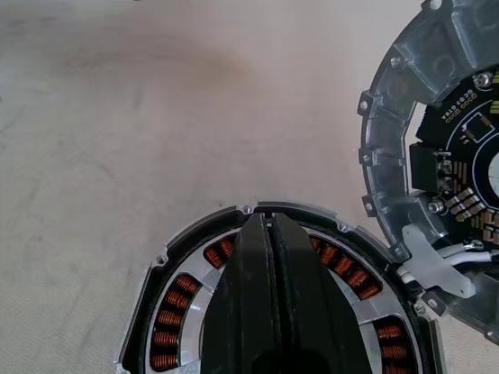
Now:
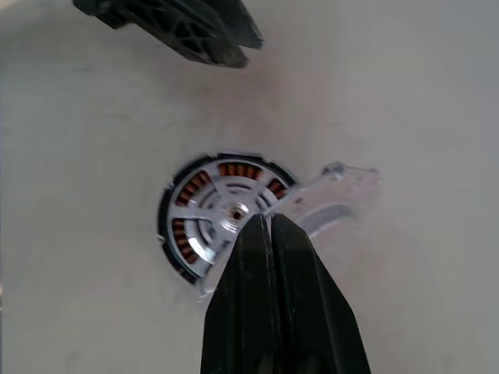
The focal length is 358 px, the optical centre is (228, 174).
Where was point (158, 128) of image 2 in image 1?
[54, 104]
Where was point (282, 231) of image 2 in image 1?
on the gripper
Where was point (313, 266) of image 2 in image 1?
on the gripper
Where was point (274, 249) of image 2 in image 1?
on the gripper
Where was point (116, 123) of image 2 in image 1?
out of view
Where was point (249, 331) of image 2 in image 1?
on the gripper
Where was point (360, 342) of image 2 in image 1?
on the gripper
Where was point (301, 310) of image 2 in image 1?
on the gripper
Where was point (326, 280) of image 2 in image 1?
on the gripper
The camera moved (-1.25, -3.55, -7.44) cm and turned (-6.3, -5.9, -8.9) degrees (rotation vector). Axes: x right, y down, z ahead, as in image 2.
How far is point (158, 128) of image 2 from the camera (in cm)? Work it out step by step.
Match in image 1: (54, 104)
Lens distortion: small
With the camera's turn undone = (54, 104) rotated by (6.3, 5.9, 8.9) degrees = (108, 43)
Parallax in y = 43 - 128 = -85 px
Pixels from centre = 43 - 174 = -131 px
Depth = (focal length * move down - pixels from centre * move ahead) / parallax = (358 * (-3.55) - (-131) * (-7.44)) / (-85) = (-1270.9 - 974.64) / (-85) = -2245.54 / (-85) = 26.4 cm
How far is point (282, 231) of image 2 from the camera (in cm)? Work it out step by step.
Match in image 1: it moves with the camera, so can't triangulate
Depth by eye ~ 8.7 cm
